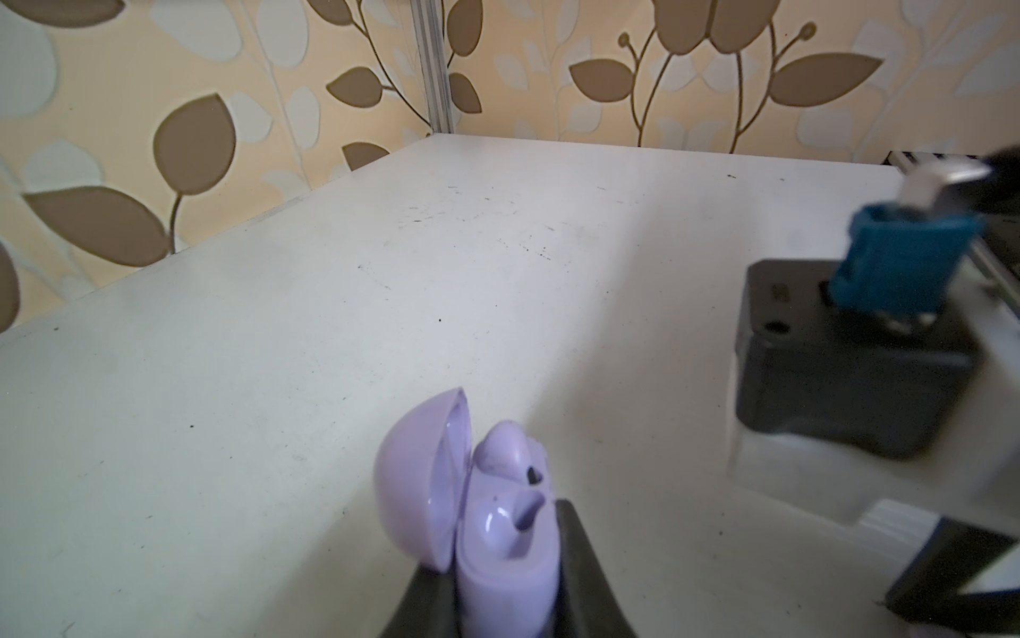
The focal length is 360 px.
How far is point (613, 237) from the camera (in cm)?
35.0
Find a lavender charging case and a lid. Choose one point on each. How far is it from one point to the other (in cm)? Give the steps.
Lavender charging case: pixel (465, 510), depth ≈ 7.6 cm
Lid: pixel (423, 461), depth ≈ 7.1 cm
Gap in the image plane ≈ 1.4 cm
Depth gap = 7.6 − 7.1 = 0.5 cm
Straight-line distance = √(gap in the image plane² + depth gap²) = √(1.4² + 0.5²) = 1.5 cm
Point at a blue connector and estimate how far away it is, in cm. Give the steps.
Position in the image: (894, 273)
Edge pixels: (895, 315), (912, 211)
Apparent size = √((912 − 895)² + (315 − 211)²) = 105 px
Actual size ≈ 1.7 cm
Distance from the camera = focal length × actual size / apparent size = 360 × 1.7 / 105 = 5.8 cm
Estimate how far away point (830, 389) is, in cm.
6.6
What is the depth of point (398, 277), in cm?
32.3
